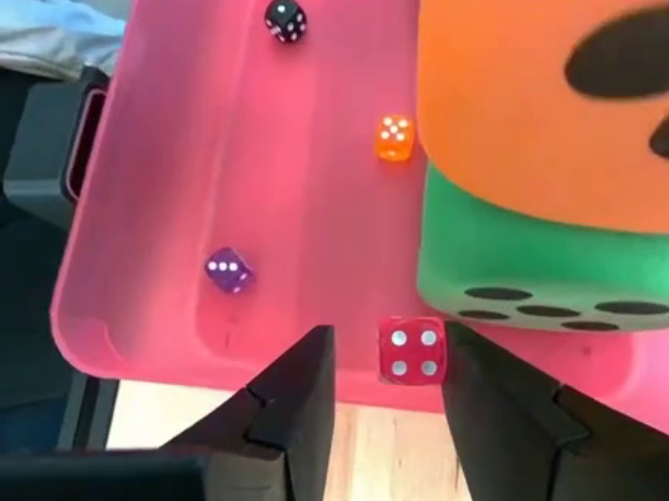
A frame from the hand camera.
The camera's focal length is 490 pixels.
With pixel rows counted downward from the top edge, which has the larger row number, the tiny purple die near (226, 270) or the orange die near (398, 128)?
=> the tiny purple die
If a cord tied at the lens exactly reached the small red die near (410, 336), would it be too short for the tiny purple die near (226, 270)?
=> yes
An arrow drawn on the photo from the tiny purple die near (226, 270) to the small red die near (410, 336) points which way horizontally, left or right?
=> right
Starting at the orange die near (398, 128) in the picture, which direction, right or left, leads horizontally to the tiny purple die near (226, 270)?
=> left
